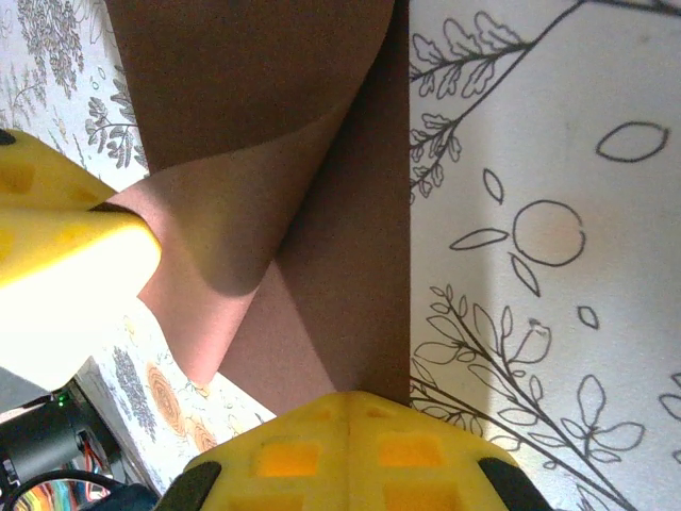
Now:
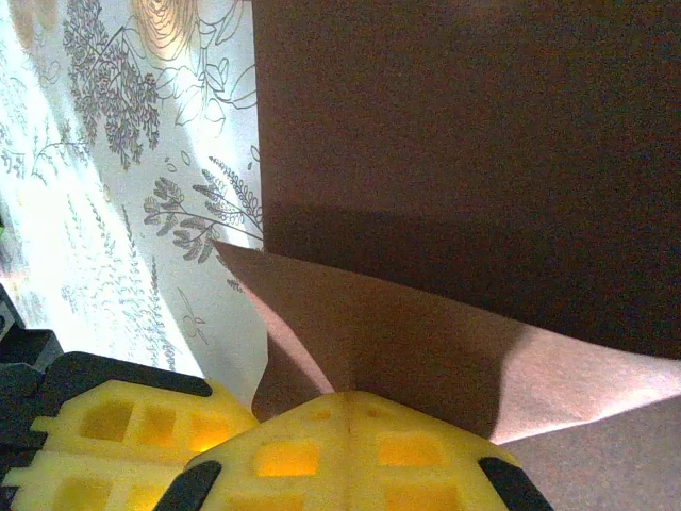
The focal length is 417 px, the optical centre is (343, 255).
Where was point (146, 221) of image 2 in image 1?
[89, 143]
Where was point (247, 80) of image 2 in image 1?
out of view
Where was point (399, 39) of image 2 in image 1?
out of view
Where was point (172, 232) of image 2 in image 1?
[106, 146]
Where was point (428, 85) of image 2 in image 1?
out of view
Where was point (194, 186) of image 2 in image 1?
[111, 98]
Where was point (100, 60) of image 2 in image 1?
out of view
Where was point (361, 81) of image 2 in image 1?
out of view
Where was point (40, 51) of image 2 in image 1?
out of view
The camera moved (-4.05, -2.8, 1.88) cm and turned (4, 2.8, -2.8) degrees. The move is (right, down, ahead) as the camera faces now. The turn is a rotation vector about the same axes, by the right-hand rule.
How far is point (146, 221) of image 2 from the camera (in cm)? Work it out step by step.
Match in image 1: (89, 143)
Lens distortion: small
With the camera's turn undone = (89, 143) rotated by (-4, -2.8, 2.8) degrees = (70, 158)
Disparity in x = 70 - 146 = -76 px
Pixels from centre = 70 - 343 = -273 px
Depth = (focal length · move right - pixels from centre · move ahead) / disparity = (417 · (-4.05) - (-273) · 1.88) / (-76) = (-1688.85 - (-513.24)) / (-76) = -1175.61 / (-76) = 15.5 cm
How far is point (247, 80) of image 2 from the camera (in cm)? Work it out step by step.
Match in image 1: out of view, so can't triangulate
Estimated depth ≈ 9.7 cm
